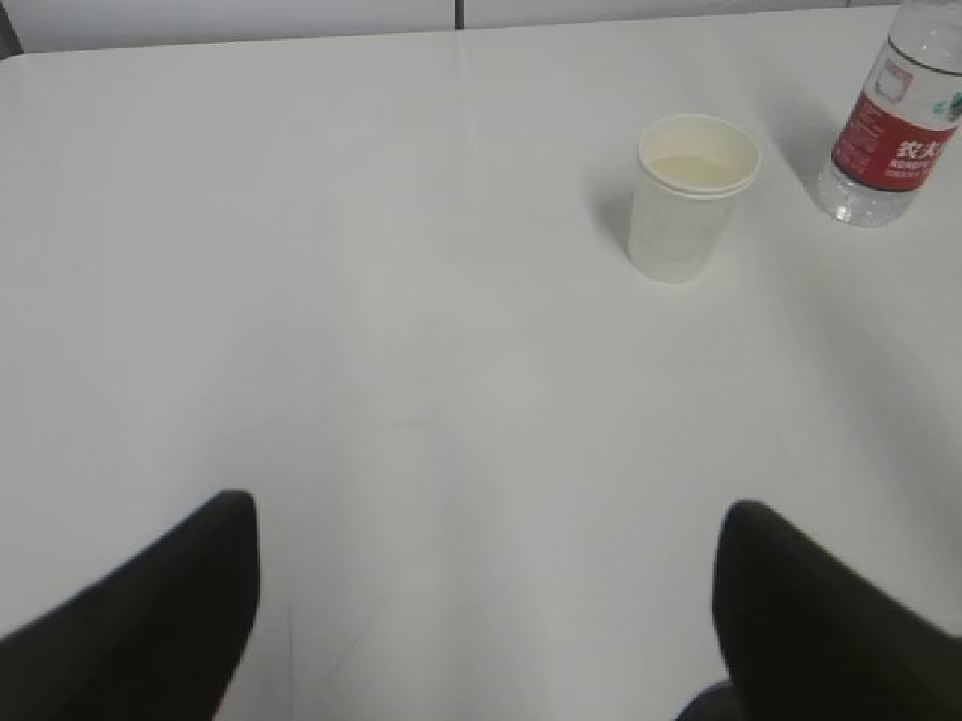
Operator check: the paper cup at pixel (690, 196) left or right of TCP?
My answer: right.
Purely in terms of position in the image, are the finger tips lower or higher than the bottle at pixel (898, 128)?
The finger tips are lower in the image.
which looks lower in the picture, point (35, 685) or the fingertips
Point (35, 685) is lower in the picture.
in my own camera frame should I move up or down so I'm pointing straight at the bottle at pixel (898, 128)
Go up.
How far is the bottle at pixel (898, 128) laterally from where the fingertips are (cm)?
From here, 24.8 centimetres to the right.
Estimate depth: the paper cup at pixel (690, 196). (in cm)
The paper cup at pixel (690, 196) sits about 40.9 centimetres away.
